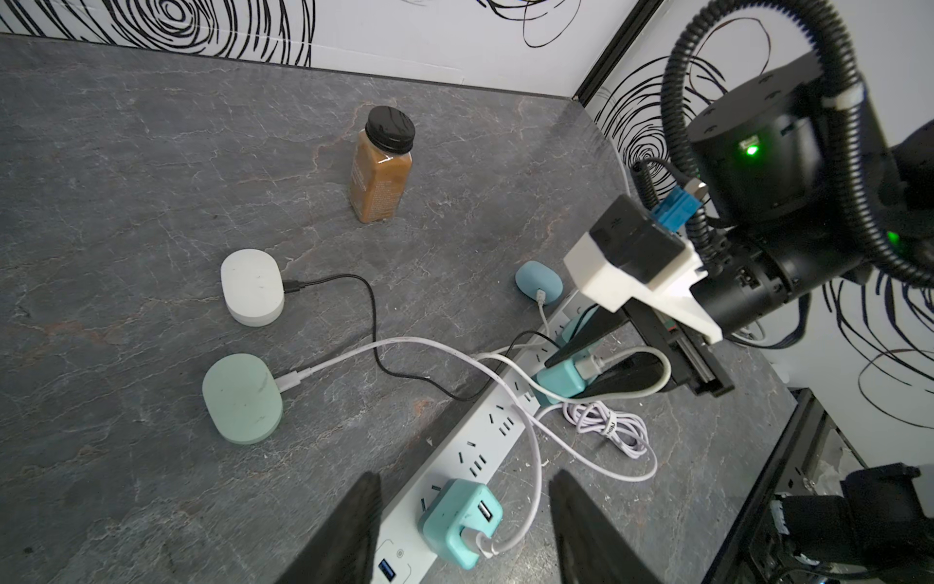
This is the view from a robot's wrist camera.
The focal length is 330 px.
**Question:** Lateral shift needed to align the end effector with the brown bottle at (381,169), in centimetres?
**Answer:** Left by 7.6 cm

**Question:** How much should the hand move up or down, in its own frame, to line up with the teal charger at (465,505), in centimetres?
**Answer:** Down by 11.4 cm

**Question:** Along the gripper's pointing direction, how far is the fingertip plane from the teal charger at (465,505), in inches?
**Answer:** Roughly 2.5 in

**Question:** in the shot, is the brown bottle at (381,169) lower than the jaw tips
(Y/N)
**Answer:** N

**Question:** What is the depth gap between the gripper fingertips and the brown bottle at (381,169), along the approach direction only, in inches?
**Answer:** Roughly 10.0 in

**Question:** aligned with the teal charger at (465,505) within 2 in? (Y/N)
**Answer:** N

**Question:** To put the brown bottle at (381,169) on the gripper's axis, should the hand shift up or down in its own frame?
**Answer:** Up

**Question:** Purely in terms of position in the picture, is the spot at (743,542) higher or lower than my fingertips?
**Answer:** Lower

